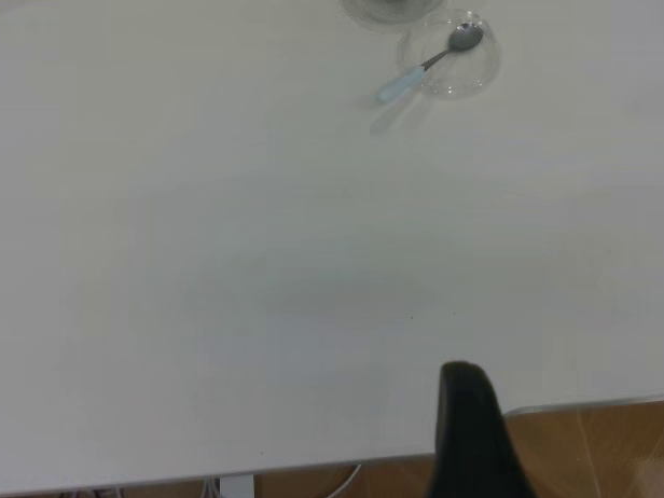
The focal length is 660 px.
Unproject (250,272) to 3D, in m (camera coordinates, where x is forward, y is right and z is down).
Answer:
(0.510, -0.063, 0.018)

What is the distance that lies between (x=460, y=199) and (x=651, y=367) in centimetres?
18.4

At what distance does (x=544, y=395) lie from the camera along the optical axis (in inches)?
18.04

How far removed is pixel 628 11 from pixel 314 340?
41.7cm

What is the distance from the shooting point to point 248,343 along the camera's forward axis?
1.591ft

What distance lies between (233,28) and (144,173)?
0.167m

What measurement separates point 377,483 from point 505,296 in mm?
796

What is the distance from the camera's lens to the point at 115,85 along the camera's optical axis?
0.595 m

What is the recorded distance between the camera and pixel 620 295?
486mm

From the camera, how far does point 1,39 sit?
624 millimetres

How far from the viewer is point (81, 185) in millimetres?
551

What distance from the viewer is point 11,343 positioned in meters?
0.494

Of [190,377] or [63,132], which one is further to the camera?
[63,132]

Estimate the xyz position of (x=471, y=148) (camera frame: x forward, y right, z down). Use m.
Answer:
(0.549, 0.116, -0.084)

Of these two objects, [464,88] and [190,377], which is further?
[464,88]

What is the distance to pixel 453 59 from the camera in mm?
589
